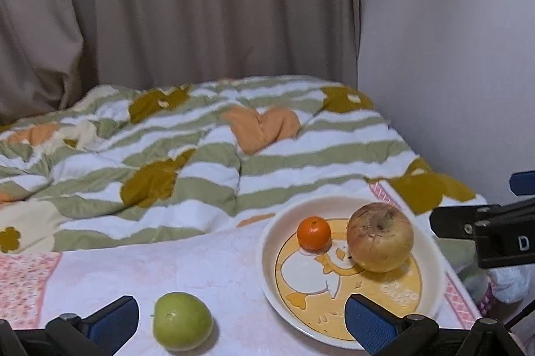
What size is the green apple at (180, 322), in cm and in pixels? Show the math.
Real span ≈ 5.5 cm
Opposite edges: (152, 322), (214, 322)
Span in pixels = 214 - 152 = 62 px
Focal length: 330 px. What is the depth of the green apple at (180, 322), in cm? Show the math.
Depth = focal length × real span / span in pixels = 330 × 5.5 / 62 = 29.3 cm
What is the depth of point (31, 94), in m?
1.094
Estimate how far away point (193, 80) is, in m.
1.344
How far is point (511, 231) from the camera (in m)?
0.102
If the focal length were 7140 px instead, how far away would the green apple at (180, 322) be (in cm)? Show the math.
Depth = focal length × real span / span in pixels = 7140 × 5.5 / 62 = 633.4 cm
